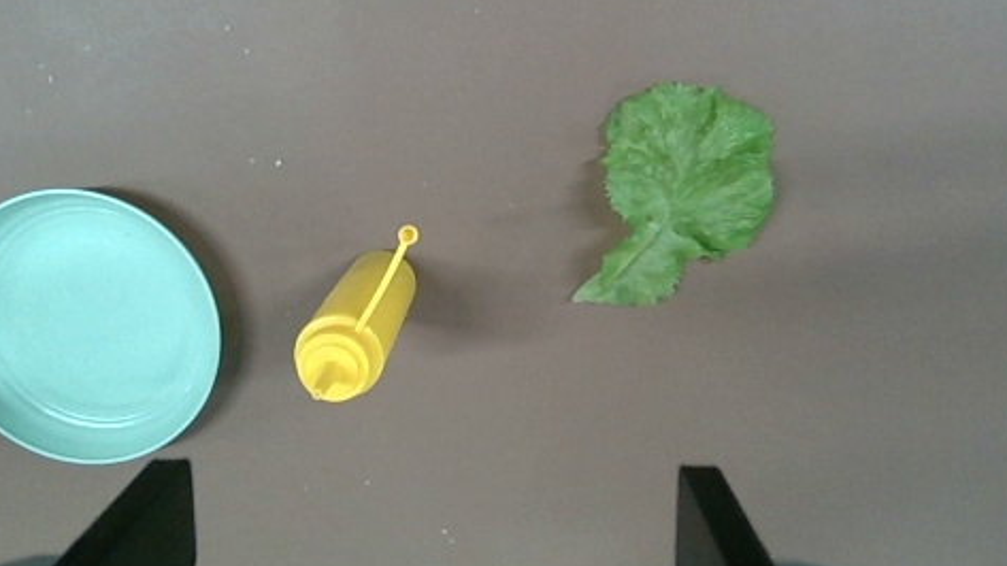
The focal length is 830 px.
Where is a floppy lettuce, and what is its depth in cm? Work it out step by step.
Location: (688, 150)
Edges: (665, 299), (702, 87)
Span in the image = √((702 − 665)² + (299 − 87)²) = 215 px
Physical span ≈ 14.4 cm
Distance from the camera = focal length × physical span / span in the image = 830 × 14.4 / 215 = 55.6 cm
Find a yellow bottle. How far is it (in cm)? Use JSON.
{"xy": [343, 350], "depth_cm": 42.2}
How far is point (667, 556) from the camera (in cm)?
60.0
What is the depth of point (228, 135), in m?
0.56
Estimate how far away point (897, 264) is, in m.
0.56
